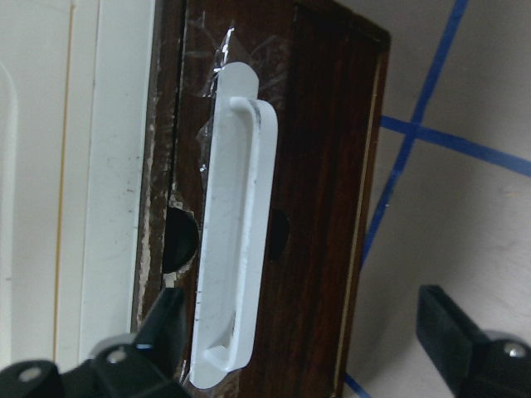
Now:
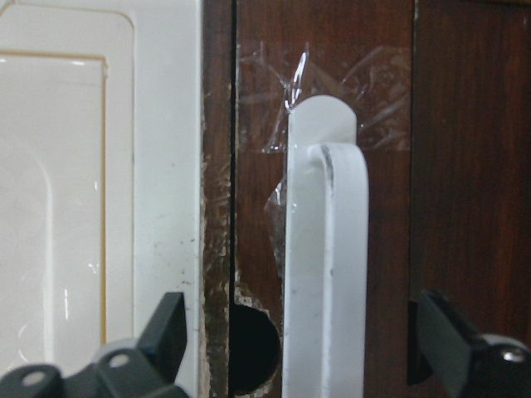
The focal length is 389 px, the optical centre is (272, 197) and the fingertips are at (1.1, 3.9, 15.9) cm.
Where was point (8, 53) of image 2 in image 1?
out of view
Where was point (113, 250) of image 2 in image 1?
[71, 161]
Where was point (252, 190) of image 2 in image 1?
[189, 123]
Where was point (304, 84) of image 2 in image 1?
[229, 51]
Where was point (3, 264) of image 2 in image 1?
out of view
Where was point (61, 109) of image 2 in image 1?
[34, 32]
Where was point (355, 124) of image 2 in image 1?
[258, 87]
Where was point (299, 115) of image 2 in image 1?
[226, 73]
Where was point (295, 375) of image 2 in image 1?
[210, 255]
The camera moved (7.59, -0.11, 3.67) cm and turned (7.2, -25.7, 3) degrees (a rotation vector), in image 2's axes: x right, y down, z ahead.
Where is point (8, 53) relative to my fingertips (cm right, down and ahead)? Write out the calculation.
Same point in image 1: out of view, so can't triangulate
Estimated depth ≈ 15.7 cm
Right of the camera = (x - centre x) · depth / focal length = (8 - 272) · 15.7 / 389 = -10.7 cm
Down from the camera = (y - centre y) · depth / focal length = (53 - 197) · 15.7 / 389 = -5.8 cm
From the fingertips = (right, down, depth) - fingertips = (-10.7, -5.8, 15.7) - (1.1, 3.9, 15.9) = (-11.8, -9.7, -0.2) cm
Between the fingers? no
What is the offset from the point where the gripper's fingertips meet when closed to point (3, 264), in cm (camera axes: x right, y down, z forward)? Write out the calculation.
Same point in image 1: out of view, so can't triangulate
Estimated depth ≈ 16.1 cm
Right of the camera = (x - centre x) · depth / focal length = (3 - 272) · 16.1 / 389 = -11.1 cm
Down from the camera = (y - centre y) · depth / focal length = (264 - 197) · 16.1 / 389 = 2.8 cm
From the fingertips = (right, down, depth) - fingertips = (-11.1, 2.8, 16.1) - (1.1, 3.9, 15.9) = (-12.2, -1.1, 0.2) cm
Between the fingers? no
